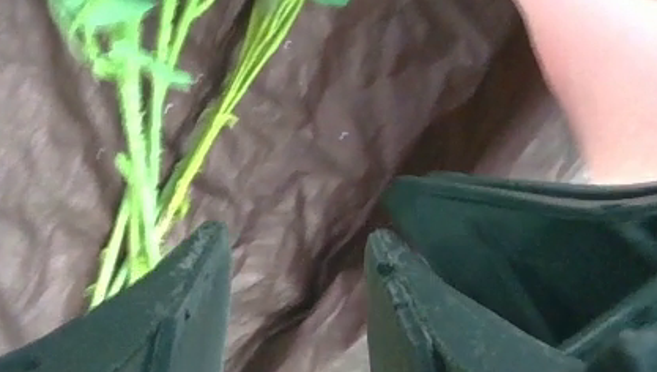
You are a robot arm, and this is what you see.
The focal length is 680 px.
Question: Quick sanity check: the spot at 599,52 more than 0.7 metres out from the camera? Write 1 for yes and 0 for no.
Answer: 0

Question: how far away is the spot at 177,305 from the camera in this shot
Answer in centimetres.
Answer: The spot at 177,305 sits about 9.3 centimetres away.

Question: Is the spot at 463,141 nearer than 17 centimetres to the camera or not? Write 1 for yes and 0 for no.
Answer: 0

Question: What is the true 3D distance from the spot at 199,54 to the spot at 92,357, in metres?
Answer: ~0.247 metres

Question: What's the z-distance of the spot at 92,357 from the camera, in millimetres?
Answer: 72 millimetres.

